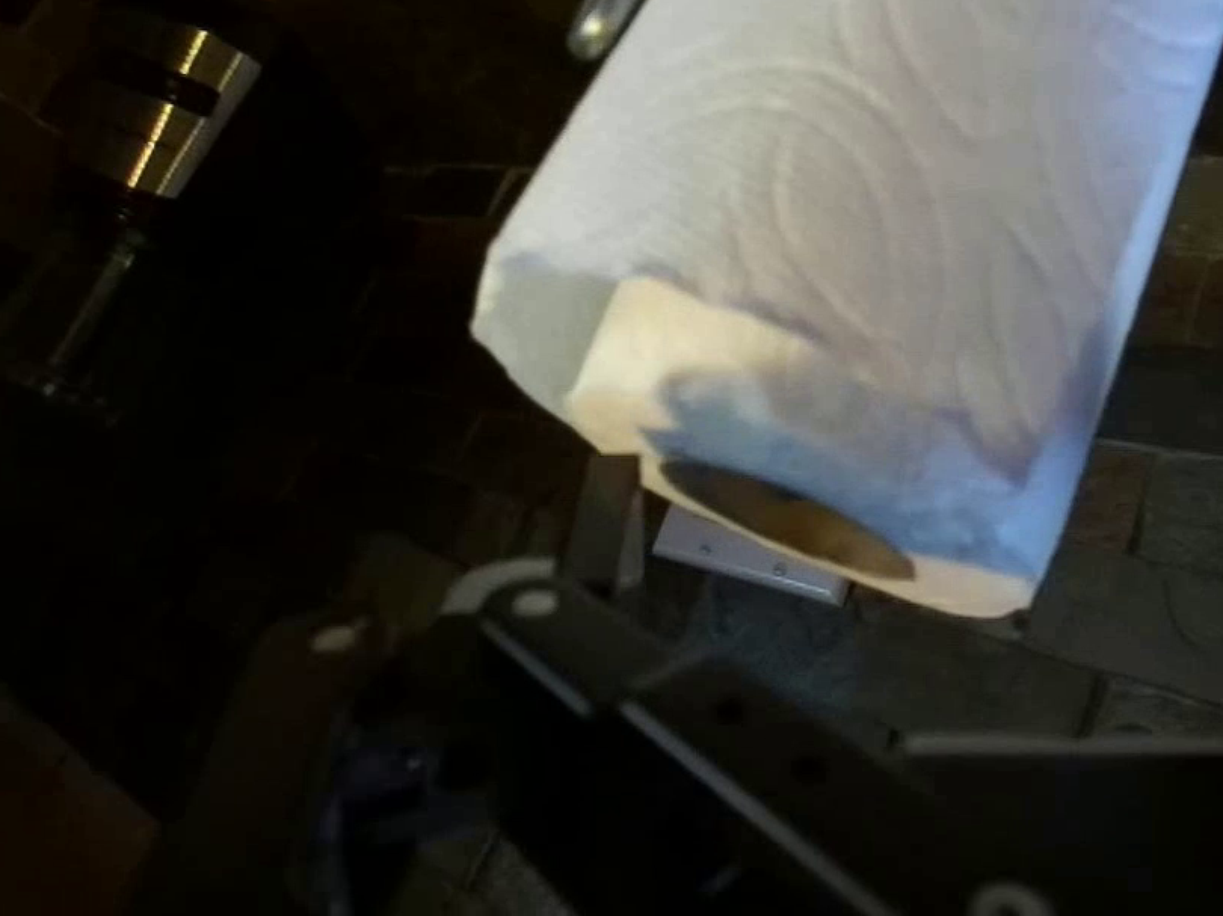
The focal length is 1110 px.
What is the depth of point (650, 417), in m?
0.147
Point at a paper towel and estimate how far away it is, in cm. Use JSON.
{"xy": [820, 254], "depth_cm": 12.0}
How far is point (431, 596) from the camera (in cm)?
68.8
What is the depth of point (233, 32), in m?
0.802
